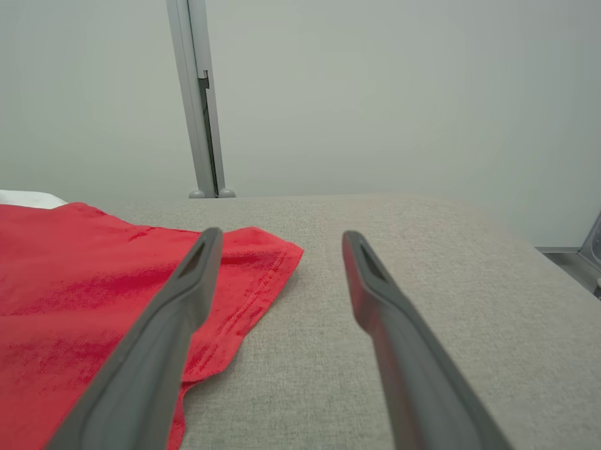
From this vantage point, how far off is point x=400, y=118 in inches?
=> 26.0 inches.
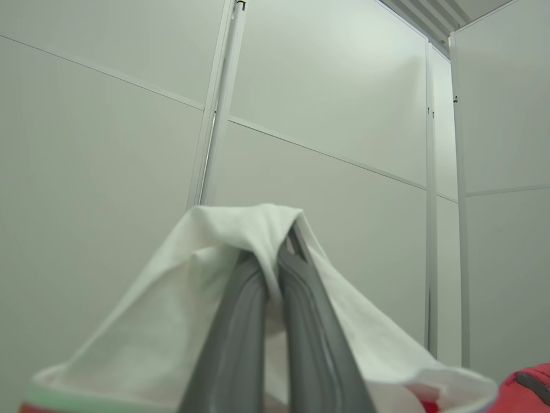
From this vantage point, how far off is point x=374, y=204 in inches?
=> 41.7 inches.
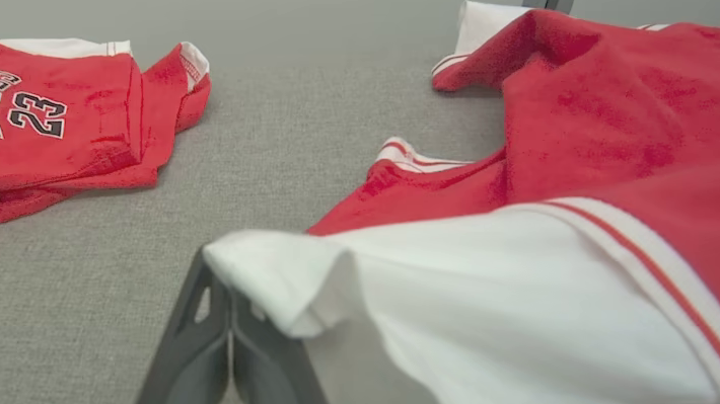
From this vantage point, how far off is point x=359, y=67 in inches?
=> 14.2 inches.
